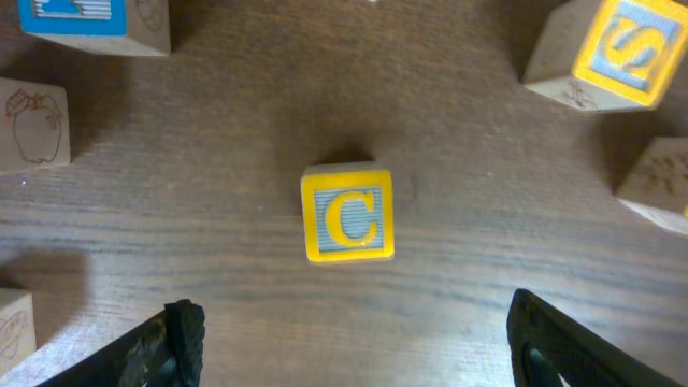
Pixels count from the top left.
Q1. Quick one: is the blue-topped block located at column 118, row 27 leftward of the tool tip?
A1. Yes

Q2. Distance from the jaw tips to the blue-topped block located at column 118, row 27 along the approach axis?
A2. 44mm

